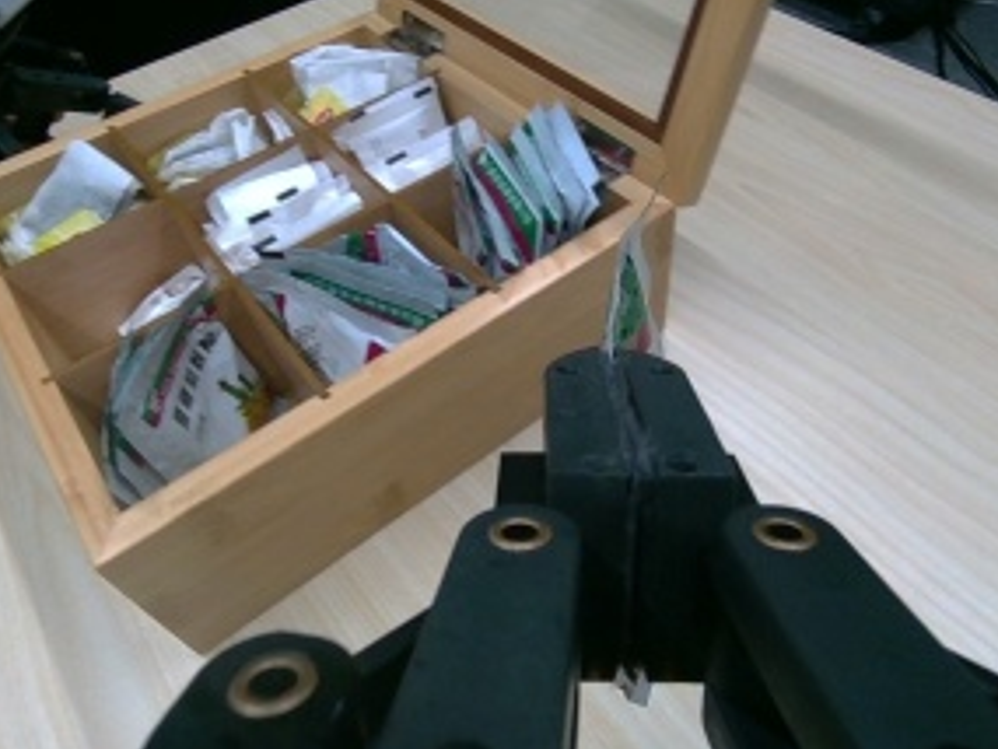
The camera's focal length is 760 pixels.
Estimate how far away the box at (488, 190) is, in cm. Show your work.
Actual size ≈ 27.2 cm
Edges: (40, 437), (754, 44)
Apparent size = √((754 - 40)² + (437 - 44)²) = 815 px
Depth = focal length · actual size / apparent size = 760 · 27.2 / 815 = 25.4 cm
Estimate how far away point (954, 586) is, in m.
0.269
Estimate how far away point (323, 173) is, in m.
0.347
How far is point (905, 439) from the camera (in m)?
0.308
